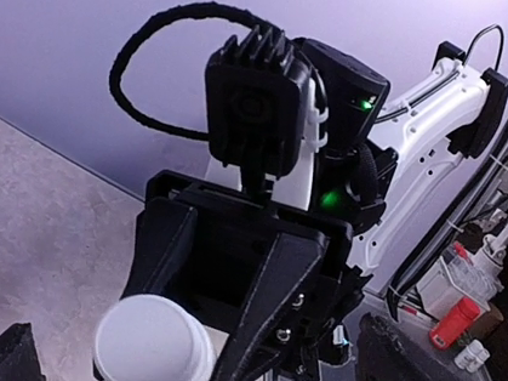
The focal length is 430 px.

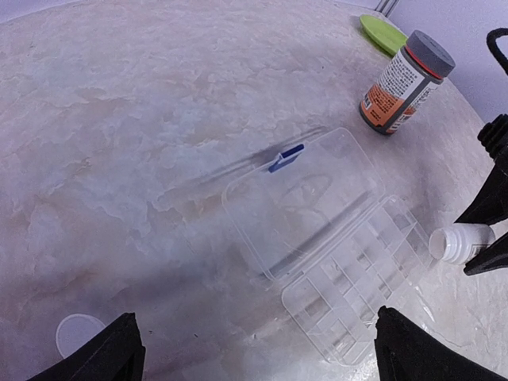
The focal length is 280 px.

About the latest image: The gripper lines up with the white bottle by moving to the right.
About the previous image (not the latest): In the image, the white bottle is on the left.
